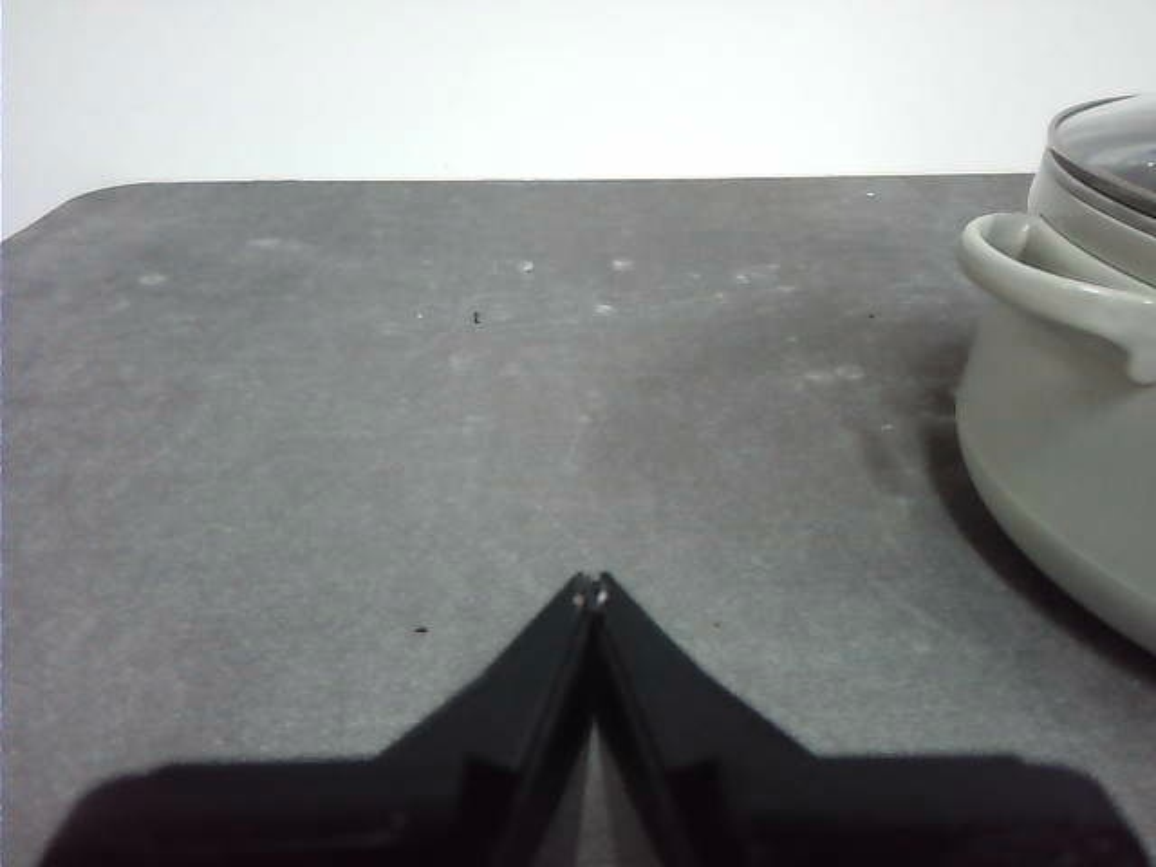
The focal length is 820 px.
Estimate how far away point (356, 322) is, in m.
0.48
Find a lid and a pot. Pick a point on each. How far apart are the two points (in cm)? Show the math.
Lid: at (1102, 143), depth ≈ 31.5 cm
Pot: at (1057, 389), depth ≈ 25.8 cm
Difference in the image plane ≈ 10.9 cm
Depth difference = 31.5 − 25.8 = 5.7 cm
Straight-line distance = √(difference in the image plane² + depth difference²) = √(10.9² + 5.7²) = 12.3 cm
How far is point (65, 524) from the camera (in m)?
0.33
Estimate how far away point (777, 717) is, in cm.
25.3
